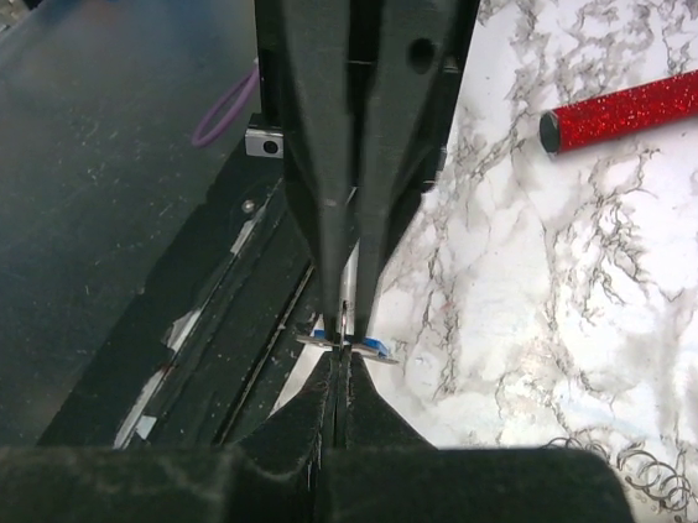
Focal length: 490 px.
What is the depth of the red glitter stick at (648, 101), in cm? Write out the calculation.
Physical size ≈ 4.0 cm
Edges: (644, 84), (656, 127)
Size in pixels = √((656 - 644)² + (127 - 84)²) = 45 px
Distance from the camera = focal length · physical size / size in pixels = 490 · 4.0 / 45 = 43.6 cm
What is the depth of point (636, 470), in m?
0.318
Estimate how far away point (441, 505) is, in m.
0.032
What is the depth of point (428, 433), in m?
0.340
